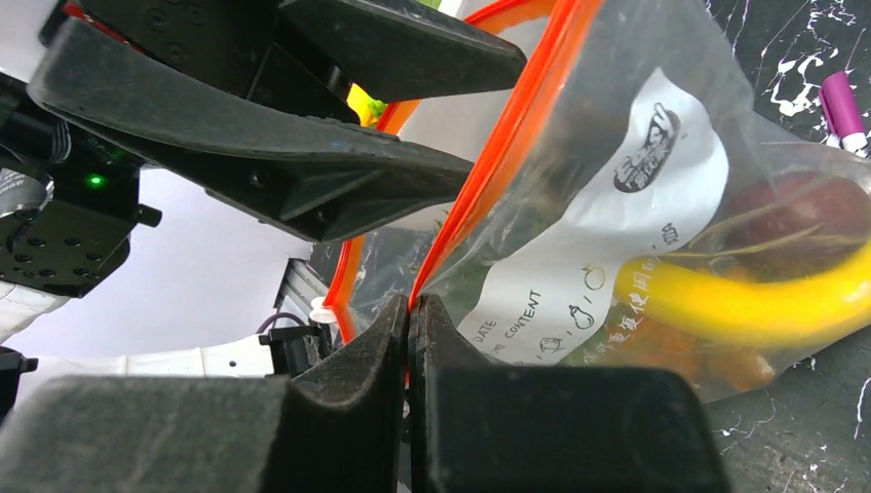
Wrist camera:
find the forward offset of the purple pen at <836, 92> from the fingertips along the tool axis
It's 16cm.
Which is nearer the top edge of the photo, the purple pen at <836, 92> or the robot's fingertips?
The purple pen at <836, 92> is nearer the top of the photo than the robot's fingertips.
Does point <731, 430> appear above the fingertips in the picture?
No.
